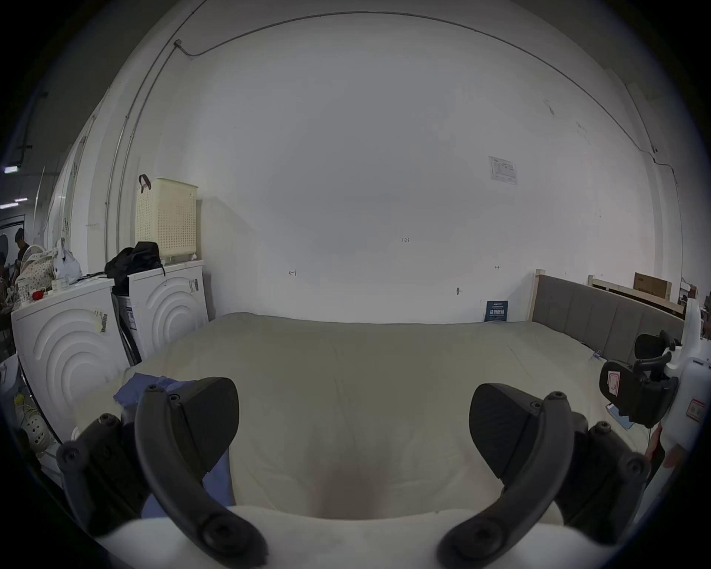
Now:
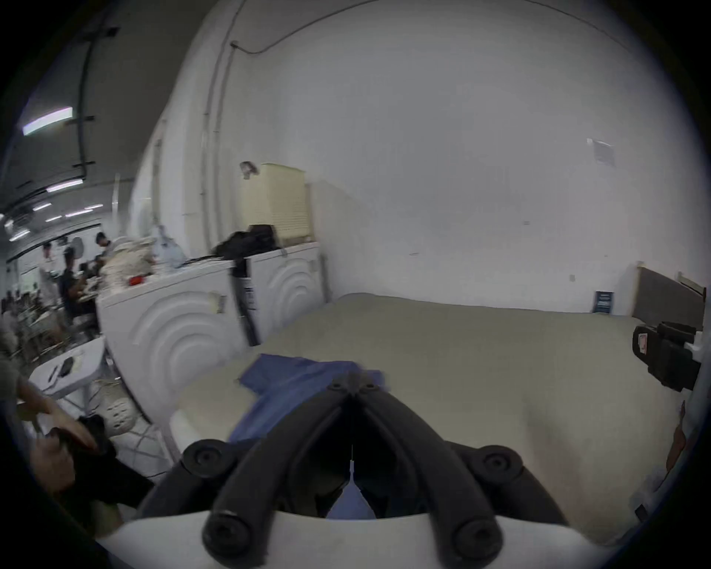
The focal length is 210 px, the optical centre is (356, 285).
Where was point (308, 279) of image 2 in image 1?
[189, 299]
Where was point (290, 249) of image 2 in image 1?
[170, 268]
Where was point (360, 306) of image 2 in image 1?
[236, 327]
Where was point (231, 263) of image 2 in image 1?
[113, 282]
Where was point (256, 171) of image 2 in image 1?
[149, 185]
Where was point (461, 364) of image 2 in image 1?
[312, 385]
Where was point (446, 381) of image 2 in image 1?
[290, 403]
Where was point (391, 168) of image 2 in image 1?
[275, 187]
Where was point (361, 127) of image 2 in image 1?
[255, 145]
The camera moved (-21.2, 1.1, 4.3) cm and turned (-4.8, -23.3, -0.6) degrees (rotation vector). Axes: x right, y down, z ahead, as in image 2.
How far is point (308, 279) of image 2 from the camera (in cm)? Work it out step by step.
In image 1: (189, 299)
Lens distortion: too large to triangulate
Depth by eye ≈ 121.3 cm
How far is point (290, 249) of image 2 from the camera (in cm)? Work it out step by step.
In image 1: (170, 268)
Lens distortion: too large to triangulate
Depth by eye ≈ 105.8 cm
